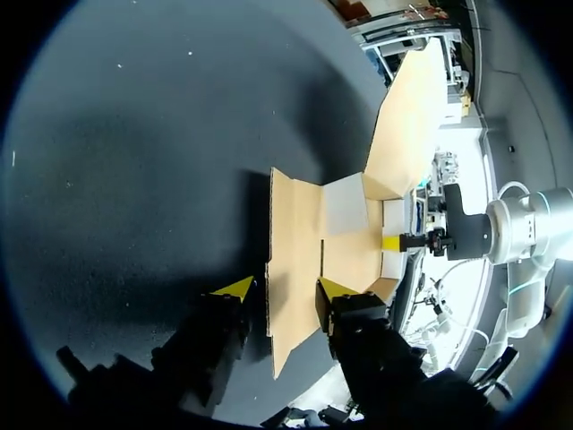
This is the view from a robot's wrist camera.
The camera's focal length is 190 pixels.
(1) Tell me the distance from the viewpoint to the spot at pixel (338,312). Answer in a sentence.
Solution: That's 6.9 centimeters.
(2) How far would I have to move to get from the spot at pixel (136,153) to the spot at pixel (268,294) in a straight line? Answer in a sentence.
Solution: My estimate is 9.8 centimeters.
(3) Guess how far the spot at pixel (303,309) is from the lens. Tell me briefly.
Solution: Estimated at 13.6 centimeters.
(4) whether the spot at pixel (136,153) is farther from the viewer than the spot at pixel (197,271)
Yes or no?
Solution: no
(5) How far away from the viewer does the spot at pixel (152,227) sit? Answer in a sentence.
Solution: It's about 6.7 centimeters away.
(6) Need to know the nearer one: the spot at pixel (268,294) or the spot at pixel (412,298). Answer in a sentence.
Solution: The spot at pixel (268,294) is closer.
